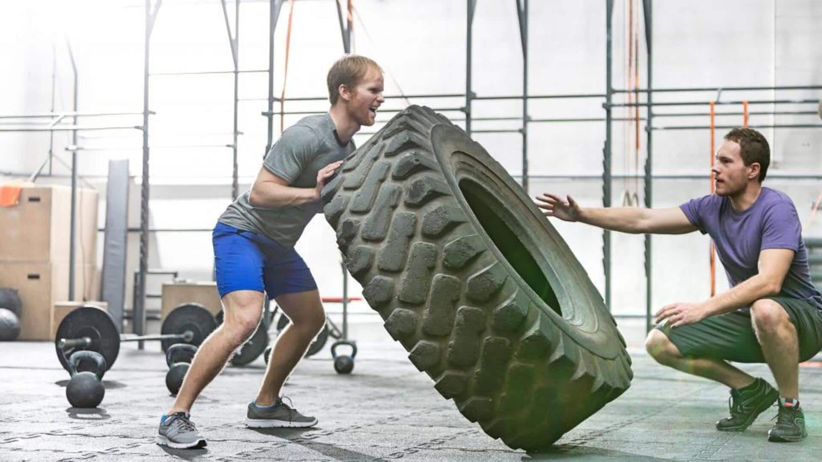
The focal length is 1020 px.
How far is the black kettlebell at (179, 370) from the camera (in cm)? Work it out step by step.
Endpoints: (194, 345), (171, 395)
Real span ≈ 27.8 cm
Span in the image = √((194 − 171)² + (395 − 345)²) = 55 px
Distance from the camera = focal length × real span / span in the image = 1020 × 27.8 / 55 = 515.6 cm
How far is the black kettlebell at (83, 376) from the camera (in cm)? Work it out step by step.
Endpoints: (86, 350), (86, 408)
Real span ≈ 20.3 cm
Span in the image = 408 − 350 = 58 px
Distance from the camera = focal length × real span / span in the image = 1020 × 20.3 / 58 = 357.0 cm
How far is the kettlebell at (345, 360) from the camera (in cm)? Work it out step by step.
Endpoints: (343, 339), (343, 374)
Real span ≈ 19.3 cm
Span in the image = 374 − 339 = 35 px
Distance from the camera = focal length × real span / span in the image = 1020 × 19.3 / 35 = 562.5 cm
